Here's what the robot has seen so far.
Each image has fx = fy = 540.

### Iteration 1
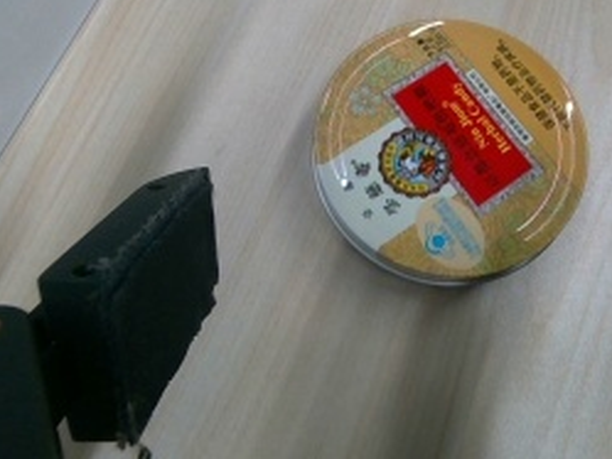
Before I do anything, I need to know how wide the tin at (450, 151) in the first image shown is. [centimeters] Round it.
7 cm


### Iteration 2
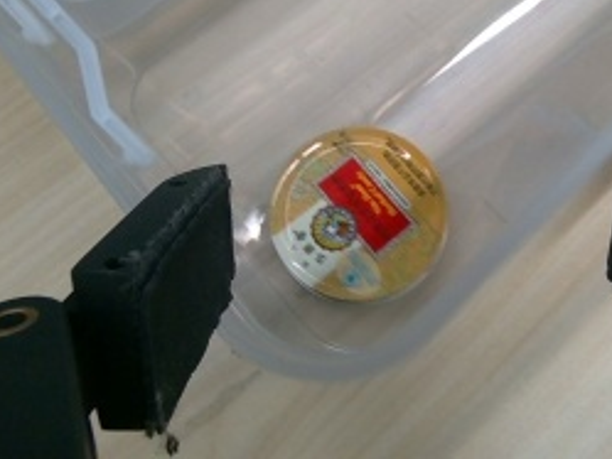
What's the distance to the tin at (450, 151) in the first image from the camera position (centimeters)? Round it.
13 cm

